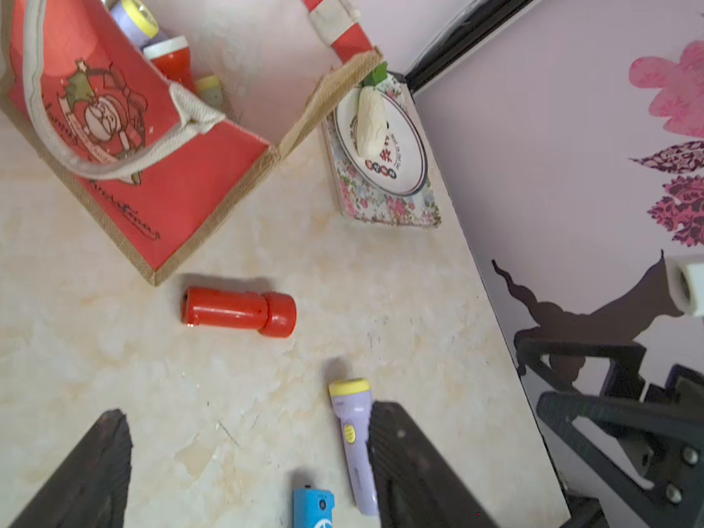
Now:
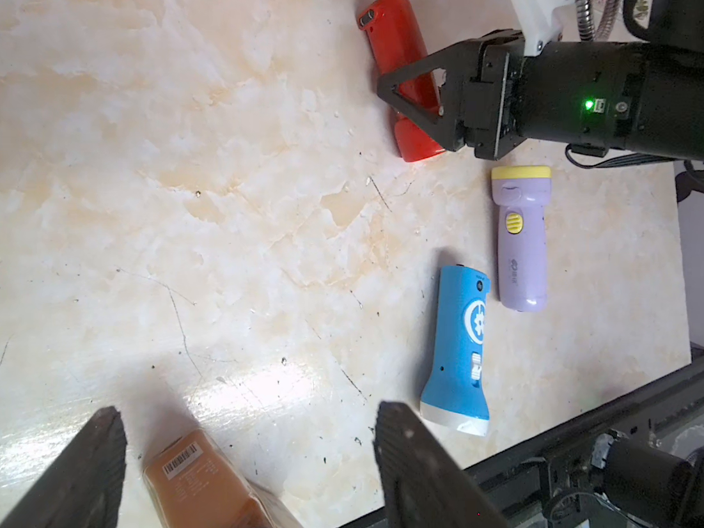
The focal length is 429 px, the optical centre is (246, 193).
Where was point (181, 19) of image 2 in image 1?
[46, 336]
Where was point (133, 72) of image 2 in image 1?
[4, 390]
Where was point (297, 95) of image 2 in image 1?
[147, 369]
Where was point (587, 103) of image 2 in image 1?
moved
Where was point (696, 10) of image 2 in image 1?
moved
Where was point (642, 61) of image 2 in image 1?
moved
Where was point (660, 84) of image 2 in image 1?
moved
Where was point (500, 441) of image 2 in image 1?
out of view
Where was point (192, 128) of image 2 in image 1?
[55, 424]
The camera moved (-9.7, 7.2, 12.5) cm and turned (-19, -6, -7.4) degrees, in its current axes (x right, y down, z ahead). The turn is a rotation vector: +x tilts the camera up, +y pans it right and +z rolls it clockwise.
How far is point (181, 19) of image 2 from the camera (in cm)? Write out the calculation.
Same point in image 1: (46, 336)
Lens distortion: small, but non-square pixels can throw off triangulation
Depth ≈ 28.1 cm
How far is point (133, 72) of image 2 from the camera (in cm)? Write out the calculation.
Same point in image 1: (4, 390)
Lens distortion: small, but non-square pixels can throw off triangulation
Depth ≈ 26.5 cm
